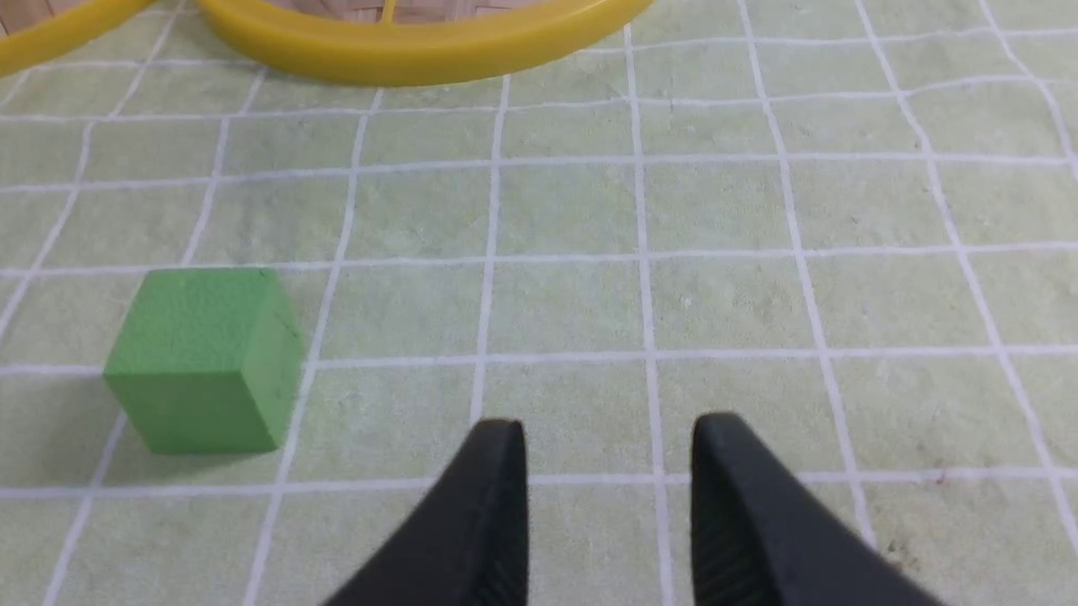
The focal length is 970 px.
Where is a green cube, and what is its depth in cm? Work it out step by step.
Location: (205, 363)
Endpoints: (108, 360), (301, 360)
Apparent size = 301 - 108 = 193 px
Physical size ≈ 5.1 cm
Distance from the camera = focal length · physical size / apparent size = 970 · 5.1 / 193 = 25.6 cm
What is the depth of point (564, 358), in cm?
27.9
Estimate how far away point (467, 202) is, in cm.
33.1
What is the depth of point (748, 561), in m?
0.09
